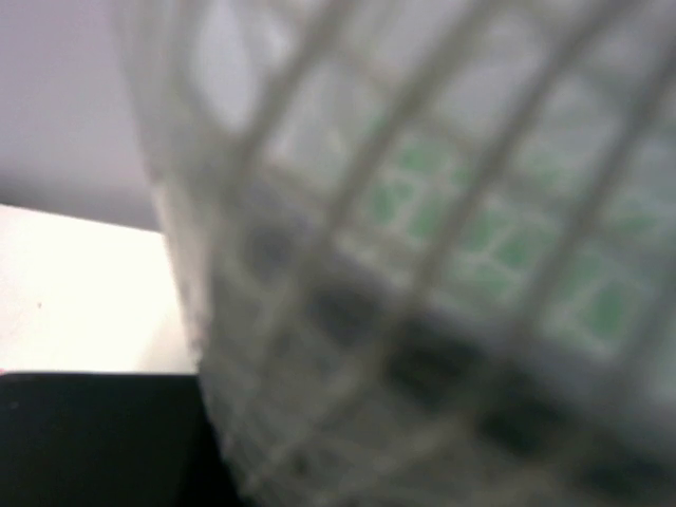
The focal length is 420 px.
which is nearer, the surface at <63, 119> or the surface at <187, 369> the surface at <187, 369>
How far are the surface at <63, 119> and the surface at <82, 44> from each other? 10.0 centimeters
What's the camera's distance to the surface at <104, 137>? 52.4 centimeters
Depth to the surface at <71, 292>, please. 46.1 centimeters
